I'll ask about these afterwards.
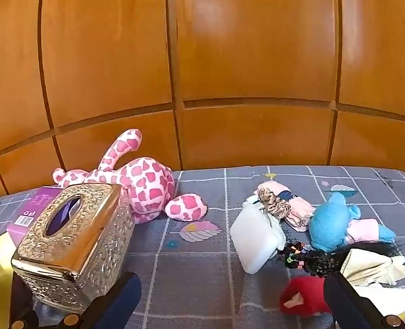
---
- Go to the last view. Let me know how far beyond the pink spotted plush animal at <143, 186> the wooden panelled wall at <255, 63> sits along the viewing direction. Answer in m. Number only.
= 0.140
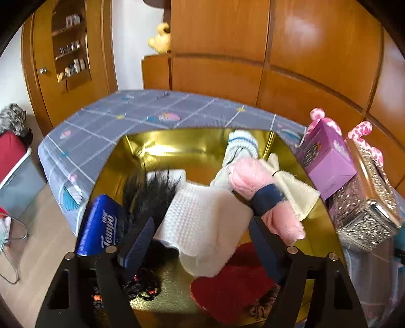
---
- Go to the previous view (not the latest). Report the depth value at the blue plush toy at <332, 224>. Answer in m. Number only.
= 0.262
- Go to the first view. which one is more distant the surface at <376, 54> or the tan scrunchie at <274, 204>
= surface at <376, 54>
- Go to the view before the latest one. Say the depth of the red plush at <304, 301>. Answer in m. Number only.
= 0.173
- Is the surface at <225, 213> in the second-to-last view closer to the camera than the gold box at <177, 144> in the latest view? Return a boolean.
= False
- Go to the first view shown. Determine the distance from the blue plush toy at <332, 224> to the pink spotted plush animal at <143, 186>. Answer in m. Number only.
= 0.278
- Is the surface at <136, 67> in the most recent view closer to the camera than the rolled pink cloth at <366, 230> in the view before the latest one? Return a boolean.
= False
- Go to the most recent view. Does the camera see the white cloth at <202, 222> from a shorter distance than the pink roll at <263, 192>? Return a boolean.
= True
